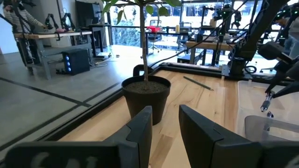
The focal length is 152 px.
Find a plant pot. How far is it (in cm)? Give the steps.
Position in the image: (145, 96)
Endpoints: (122, 90), (165, 103)
Apparent size = √((165 - 122)² + (103 - 90)²) = 45 px
Real size ≈ 10.3 cm
Depth = focal length · real size / apparent size = 152 · 10.3 / 45 = 34.8 cm
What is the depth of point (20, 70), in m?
3.472
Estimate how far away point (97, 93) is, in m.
2.451
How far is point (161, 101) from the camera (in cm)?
34.7
